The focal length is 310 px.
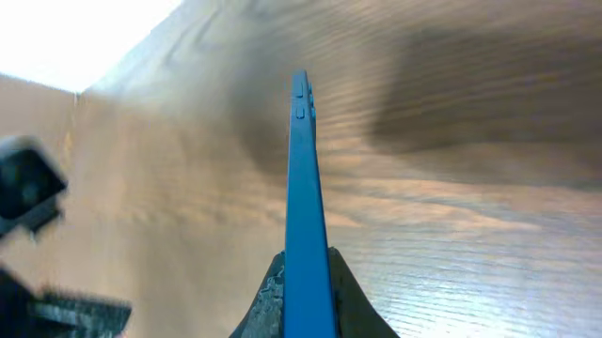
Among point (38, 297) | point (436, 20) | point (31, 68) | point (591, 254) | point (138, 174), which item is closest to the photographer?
point (591, 254)

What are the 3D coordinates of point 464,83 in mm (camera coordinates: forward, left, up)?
(197, -108, 55)

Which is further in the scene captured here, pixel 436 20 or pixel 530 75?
pixel 436 20

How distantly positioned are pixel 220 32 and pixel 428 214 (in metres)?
0.347

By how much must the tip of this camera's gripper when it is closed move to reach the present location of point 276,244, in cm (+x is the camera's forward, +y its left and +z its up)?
(18.9, 2.0, -3.7)

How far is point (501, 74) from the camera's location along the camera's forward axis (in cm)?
18.4

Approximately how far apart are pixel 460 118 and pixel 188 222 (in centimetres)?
32.4

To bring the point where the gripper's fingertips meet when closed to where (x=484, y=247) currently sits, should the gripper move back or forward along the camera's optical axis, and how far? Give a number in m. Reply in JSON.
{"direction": "forward", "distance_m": 0.082}

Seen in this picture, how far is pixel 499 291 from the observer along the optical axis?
0.555ft

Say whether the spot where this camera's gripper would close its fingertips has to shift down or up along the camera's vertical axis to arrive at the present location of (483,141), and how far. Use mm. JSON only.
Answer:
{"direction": "up", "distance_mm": 51}

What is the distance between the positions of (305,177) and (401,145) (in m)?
0.145

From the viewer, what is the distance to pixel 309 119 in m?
0.120

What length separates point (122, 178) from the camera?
0.544 m

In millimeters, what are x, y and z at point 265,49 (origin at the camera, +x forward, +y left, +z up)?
(335, 36, 131)

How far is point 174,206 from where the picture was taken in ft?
1.355

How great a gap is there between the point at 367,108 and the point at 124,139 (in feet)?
1.634

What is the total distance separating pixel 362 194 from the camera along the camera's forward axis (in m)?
0.233

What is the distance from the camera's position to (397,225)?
0.212 metres

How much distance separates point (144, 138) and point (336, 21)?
38.4 cm

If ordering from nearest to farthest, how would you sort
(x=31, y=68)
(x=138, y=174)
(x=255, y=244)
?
(x=255, y=244) → (x=138, y=174) → (x=31, y=68)

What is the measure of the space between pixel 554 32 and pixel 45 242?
1.026 metres

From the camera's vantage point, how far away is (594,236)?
14.8cm

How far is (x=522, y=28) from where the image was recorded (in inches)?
7.13

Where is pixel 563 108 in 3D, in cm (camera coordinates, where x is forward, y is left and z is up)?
(16.3, -14.3, 3.2)

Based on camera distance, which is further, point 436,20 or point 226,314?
point 226,314

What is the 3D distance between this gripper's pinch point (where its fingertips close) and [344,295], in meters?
0.029

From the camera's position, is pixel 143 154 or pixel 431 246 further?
pixel 143 154
